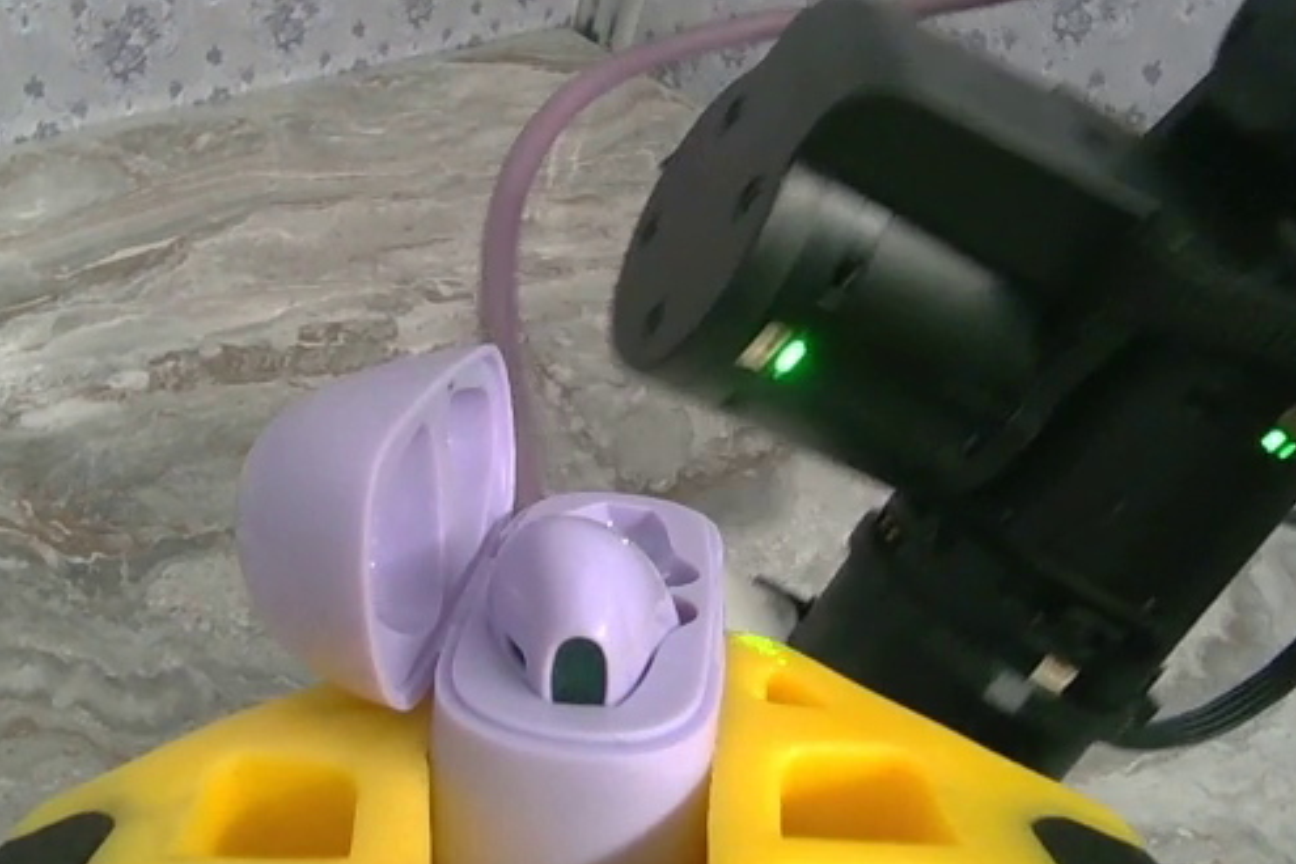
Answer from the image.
Input: Looking at the seated lavender earbud at pixel (582, 611), how wide is it, in m? Tell me briefly.
Output: Close to 0.013 m.
